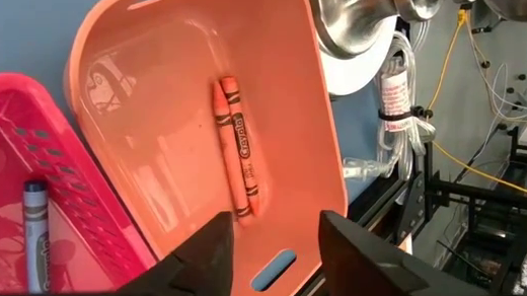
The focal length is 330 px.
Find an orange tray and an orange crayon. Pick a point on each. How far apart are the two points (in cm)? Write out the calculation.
Orange tray: pixel (159, 45), depth ≈ 16.1 cm
Orange crayon: pixel (229, 82), depth ≈ 18.5 cm
Difference in the image plane ≈ 3.5 cm
Depth difference = 18.5 - 16.1 = 2.4 cm
Straight-line distance = √(difference in the image plane² + depth difference²) = √(3.5² + 2.4²) = 4.2 cm
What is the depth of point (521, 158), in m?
3.559
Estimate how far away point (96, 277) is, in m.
0.162
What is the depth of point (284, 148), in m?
0.201
